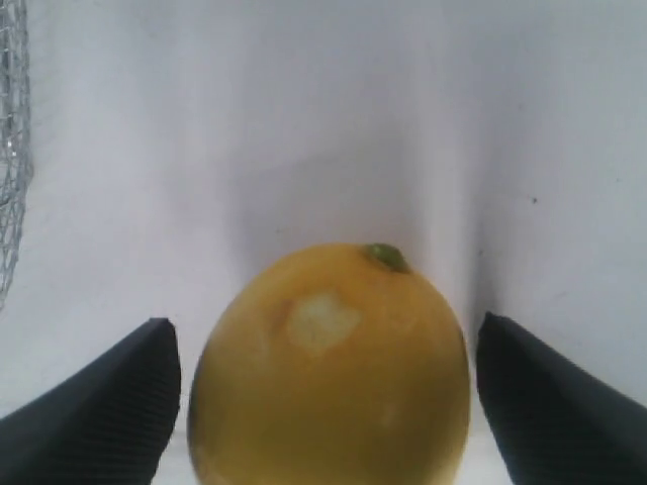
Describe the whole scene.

A round, yellow-orange item that looks like a fruit, with a small green spot at its top, sits near the bottom of the view on a pale surface. Dark gripper fingers are visible on either side of it. Part of a silvery object shows at the left edge.

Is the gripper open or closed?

The gripper is open, with its fingers spread apart.

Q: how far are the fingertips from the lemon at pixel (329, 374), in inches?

1.4 inches

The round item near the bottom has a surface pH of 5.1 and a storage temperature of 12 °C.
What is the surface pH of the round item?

pH 5.1

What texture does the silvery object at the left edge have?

Wire mesh

